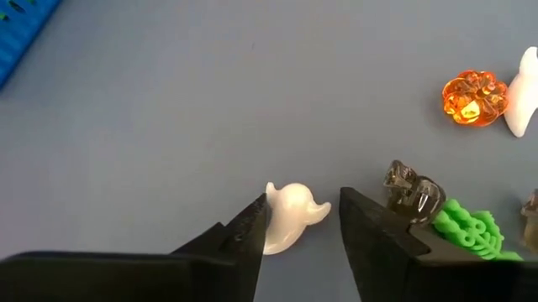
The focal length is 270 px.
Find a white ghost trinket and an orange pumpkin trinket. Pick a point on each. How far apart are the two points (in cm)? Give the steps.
White ghost trinket: pixel (298, 212), depth ≈ 9.9 cm
Orange pumpkin trinket: pixel (475, 101), depth ≈ 11.0 cm
Offset in the image plane ≈ 8.5 cm
Depth offset = 11.0 − 9.9 = 1.1 cm
Distance = √(offset in the image plane² + depth offset²) = √(8.5² + 1.1²) = 8.6 cm
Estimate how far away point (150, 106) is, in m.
0.124
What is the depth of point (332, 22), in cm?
13.2
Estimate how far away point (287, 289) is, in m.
0.104
